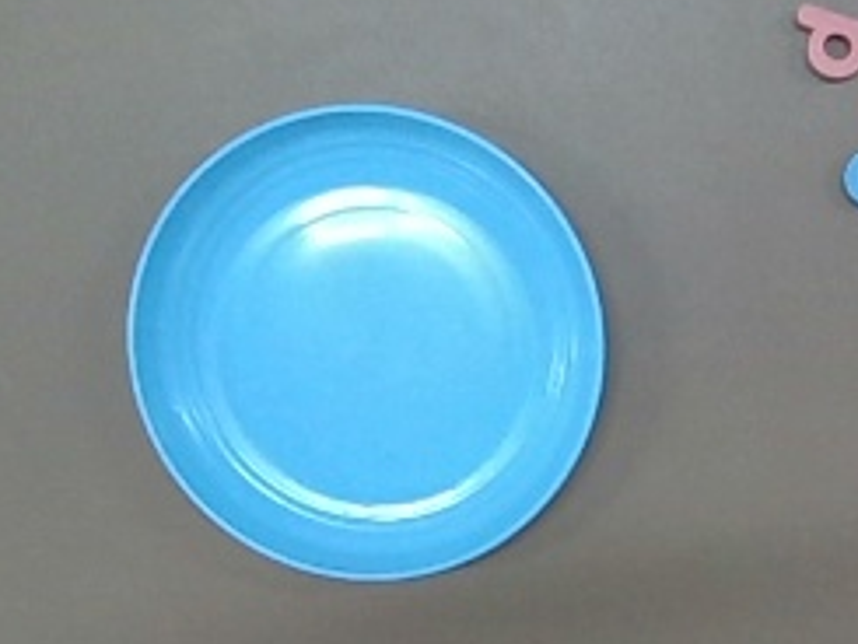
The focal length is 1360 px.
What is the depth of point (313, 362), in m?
0.581
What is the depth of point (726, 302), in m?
0.586
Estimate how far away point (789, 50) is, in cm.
56.5
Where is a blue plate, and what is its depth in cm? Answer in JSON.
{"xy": [365, 320], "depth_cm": 57.8}
